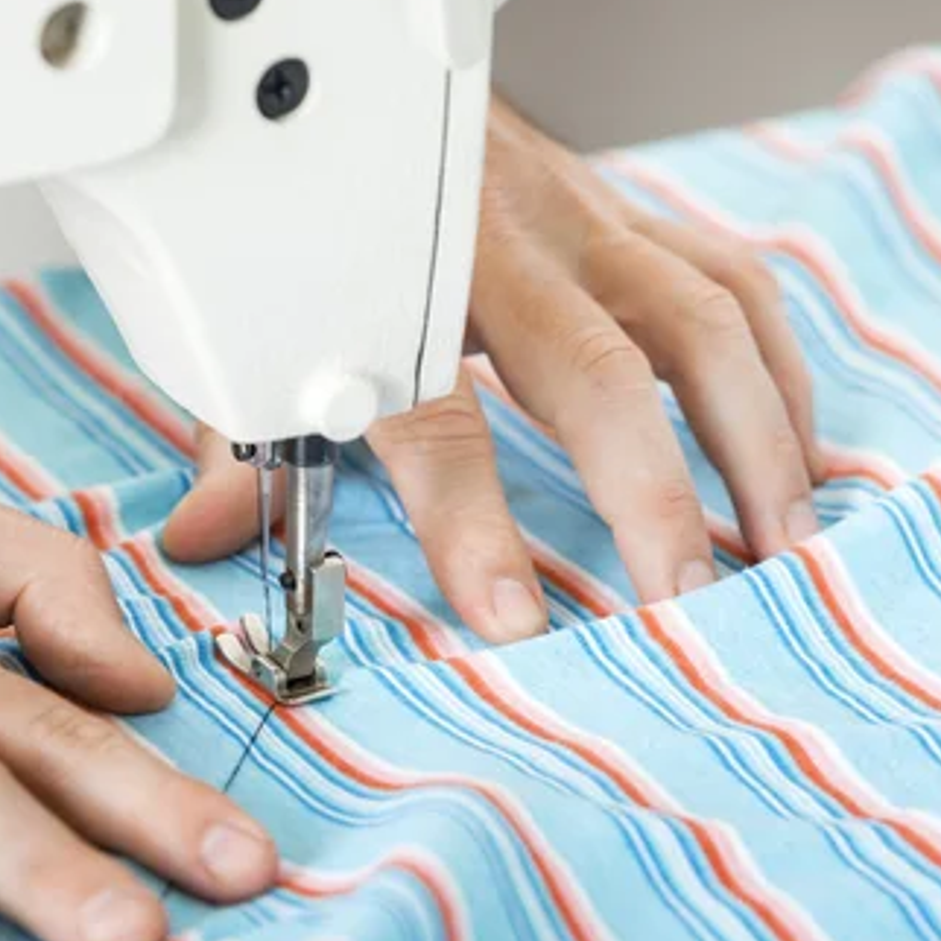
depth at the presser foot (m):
0.710
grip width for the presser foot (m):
0.021
